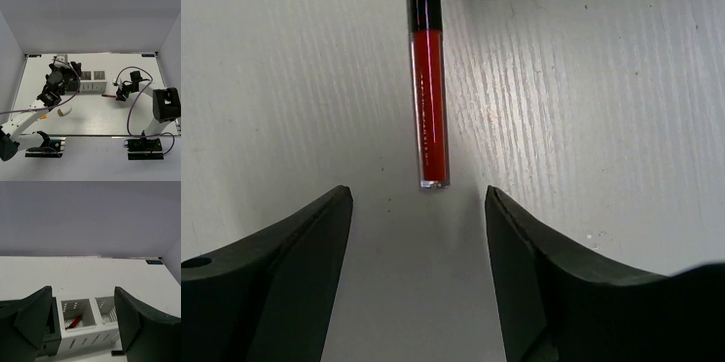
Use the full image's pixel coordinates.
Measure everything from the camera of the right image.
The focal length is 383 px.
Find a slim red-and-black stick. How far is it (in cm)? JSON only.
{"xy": [429, 60], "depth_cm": 16.0}
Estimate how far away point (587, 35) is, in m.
0.166
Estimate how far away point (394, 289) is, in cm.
17.3
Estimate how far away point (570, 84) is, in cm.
16.7
